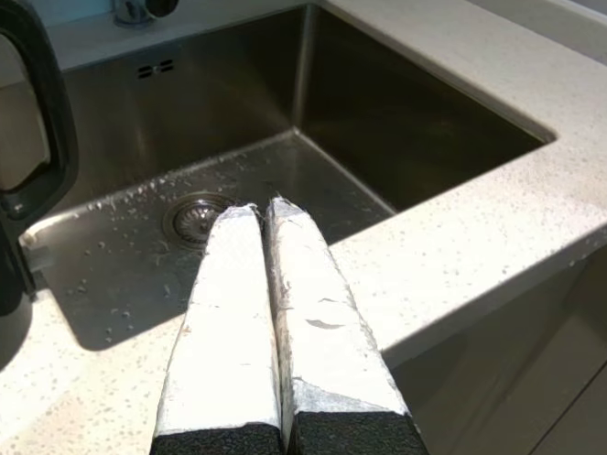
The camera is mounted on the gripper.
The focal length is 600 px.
Question: I need to know which is nearer the camera, the spot at pixel x=570, y=356 or the spot at pixel x=457, y=204. Return JSON.
Answer: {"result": "spot at pixel x=457, y=204"}

Question: From the camera, how far is the spot at pixel x=141, y=102? Give it in cm. Return JSON.
Answer: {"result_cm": 76.2}

Question: What depth does the camera see the spot at pixel x=172, y=150 at? Give it in cm. Return JSON.
Answer: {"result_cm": 84.2}

Question: what is distance of the spot at pixel x=389, y=88 to the camera
Give it in cm. Return JSON.
Answer: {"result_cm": 80.0}

